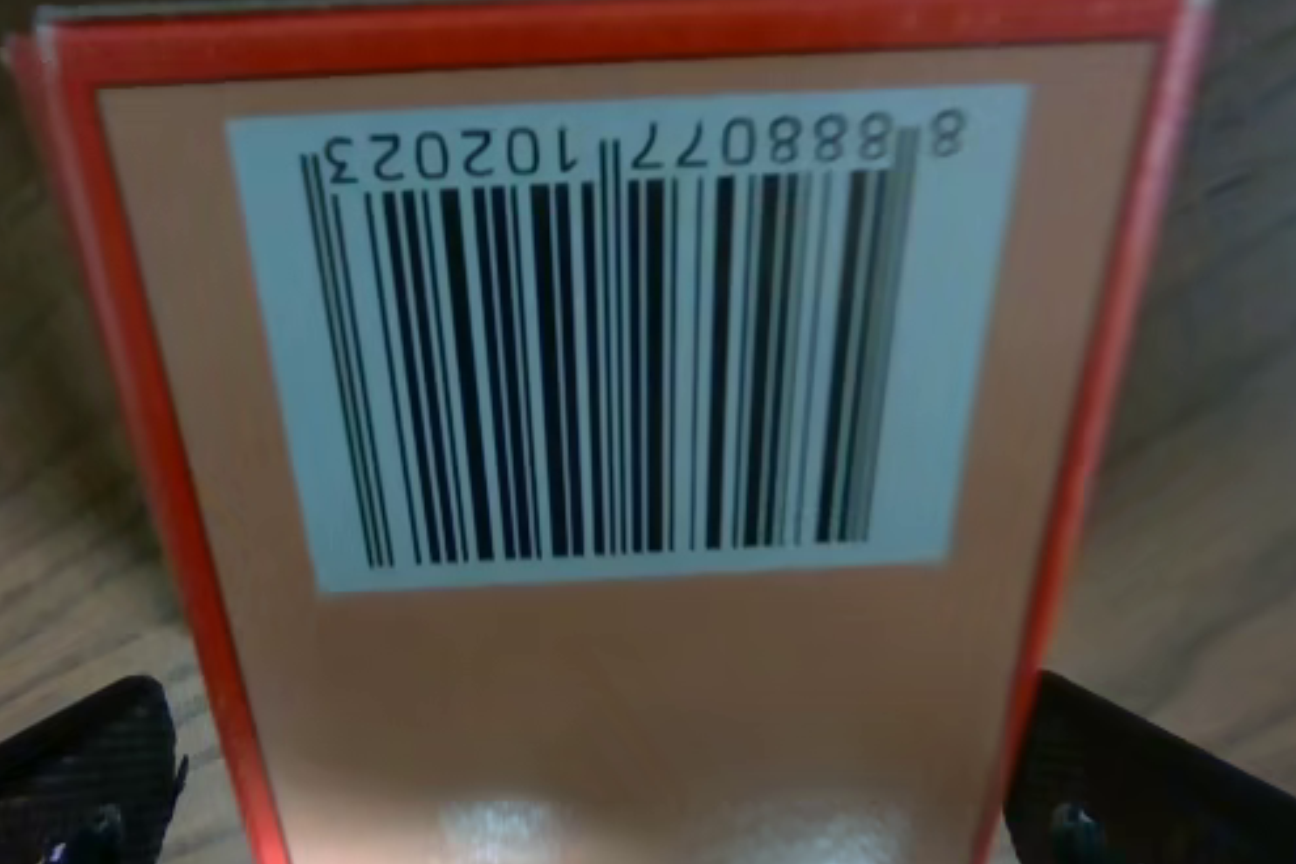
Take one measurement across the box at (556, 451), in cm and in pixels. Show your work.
Physical size ≈ 7.9 cm
Opposite edges: (143, 464), (1101, 436)
Size in the image = √((1101 − 143)² + (464 − 436)²) = 958 px
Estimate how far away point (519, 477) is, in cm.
6.9
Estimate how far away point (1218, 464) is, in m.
0.096
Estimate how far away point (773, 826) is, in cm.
8.8
